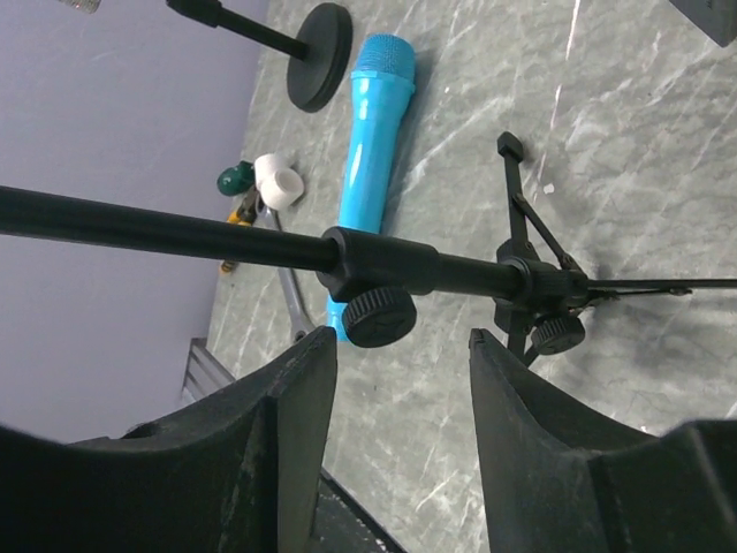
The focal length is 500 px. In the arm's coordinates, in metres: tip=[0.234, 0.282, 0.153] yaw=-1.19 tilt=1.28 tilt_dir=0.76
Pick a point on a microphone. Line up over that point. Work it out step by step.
Microphone: pixel (381, 77)
Spot straight below the gripper: (400, 336)
Error right in the picture ≈ -0.147 m
Error up in the picture ≈ 0.205 m
Picture right, in the arm's axes = (cos(yaw), sin(yaw)) = (cos(-1.19), sin(-1.19)) = (0.372, -0.928)
Picture up, in the arm's axes = (-sin(yaw), cos(yaw)) = (0.928, 0.372)
Move = error right · picture right + error up · picture up = -0.147 · (0.372, -0.928) + 0.205 · (0.928, 0.372) = (0.136, 0.213) m
Target = tip + move = (0.234, 0.282) + (0.136, 0.213) = (0.370, 0.495) m
Length of the move = √(0.136² + 0.213²) = 0.253 m
Lined up before moving (within 0.02 m)? 0.253 ≥ 0.02, so no
